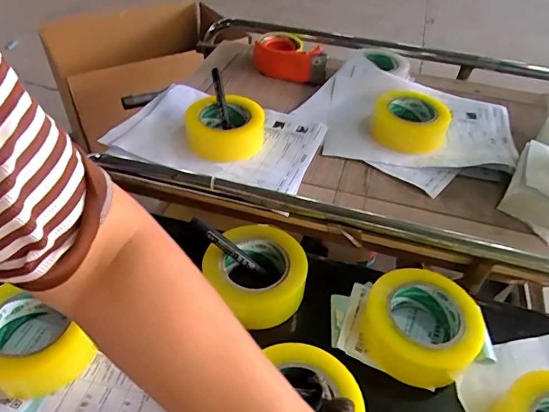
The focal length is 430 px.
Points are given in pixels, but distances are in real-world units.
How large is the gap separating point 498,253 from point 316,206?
0.22 metres

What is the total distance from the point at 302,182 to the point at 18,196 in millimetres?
436

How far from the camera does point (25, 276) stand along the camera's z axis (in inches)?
10.07

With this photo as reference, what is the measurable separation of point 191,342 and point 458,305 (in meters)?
0.33

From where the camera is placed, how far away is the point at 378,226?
53.3cm

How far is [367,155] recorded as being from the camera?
673mm

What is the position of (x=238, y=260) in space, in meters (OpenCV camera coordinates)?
(-0.043, 0.066, 0.517)

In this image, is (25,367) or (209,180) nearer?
(25,367)

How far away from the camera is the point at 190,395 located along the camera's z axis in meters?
0.28

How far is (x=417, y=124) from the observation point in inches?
26.23

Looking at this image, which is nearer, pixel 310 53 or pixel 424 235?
pixel 424 235

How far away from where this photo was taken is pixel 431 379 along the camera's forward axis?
17.31 inches

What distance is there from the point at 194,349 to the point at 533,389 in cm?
32.9

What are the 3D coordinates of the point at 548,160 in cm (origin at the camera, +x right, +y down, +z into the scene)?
(37.3, -6.3, 58.8)

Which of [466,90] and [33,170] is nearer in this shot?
[33,170]

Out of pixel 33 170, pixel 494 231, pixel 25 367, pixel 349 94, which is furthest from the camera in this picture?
pixel 349 94

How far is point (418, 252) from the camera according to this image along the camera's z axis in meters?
0.57

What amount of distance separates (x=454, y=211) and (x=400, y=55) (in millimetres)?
360

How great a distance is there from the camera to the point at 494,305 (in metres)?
0.53

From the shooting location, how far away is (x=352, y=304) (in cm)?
52.9

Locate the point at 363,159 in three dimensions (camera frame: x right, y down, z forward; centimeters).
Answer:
(13.9, -7.2, 66.9)

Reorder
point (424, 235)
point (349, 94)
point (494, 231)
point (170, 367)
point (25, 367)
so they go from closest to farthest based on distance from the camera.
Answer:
point (170, 367), point (25, 367), point (424, 235), point (494, 231), point (349, 94)

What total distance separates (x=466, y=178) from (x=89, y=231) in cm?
55.3
